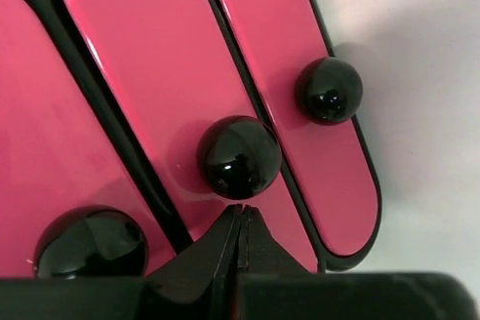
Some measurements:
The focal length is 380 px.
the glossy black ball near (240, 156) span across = 0.029 meters.
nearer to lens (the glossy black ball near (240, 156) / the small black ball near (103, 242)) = The small black ball.
